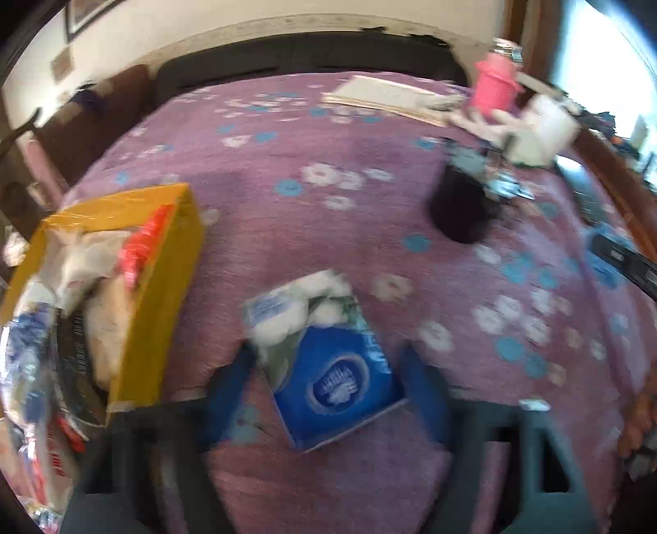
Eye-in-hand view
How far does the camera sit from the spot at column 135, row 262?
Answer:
approximately 115mm
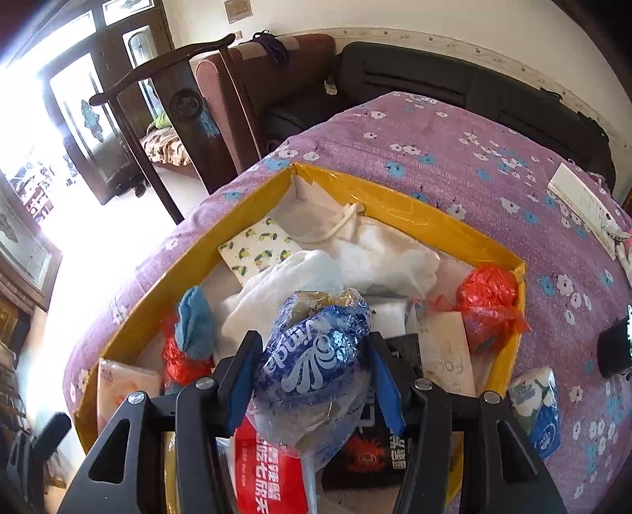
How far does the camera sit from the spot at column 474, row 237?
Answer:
approximately 157mm
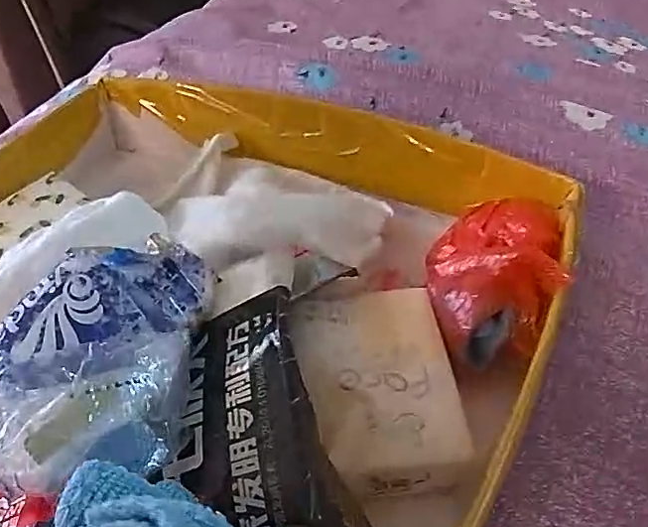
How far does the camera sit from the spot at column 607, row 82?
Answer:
approximately 363mm
